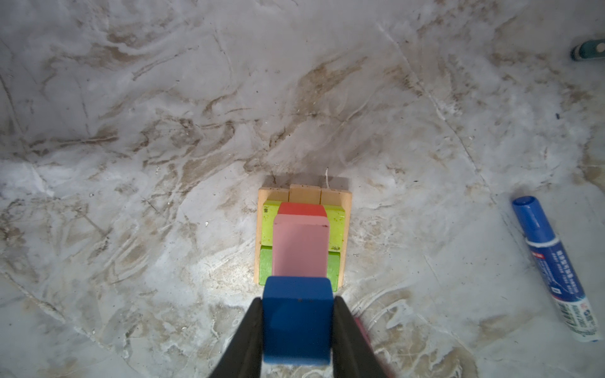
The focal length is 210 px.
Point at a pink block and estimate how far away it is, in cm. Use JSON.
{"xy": [300, 248], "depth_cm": 10.9}
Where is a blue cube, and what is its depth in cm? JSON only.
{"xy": [296, 327], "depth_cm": 8.6}
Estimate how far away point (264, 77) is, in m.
0.170
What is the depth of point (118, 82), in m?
0.173
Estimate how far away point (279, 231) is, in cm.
10.9
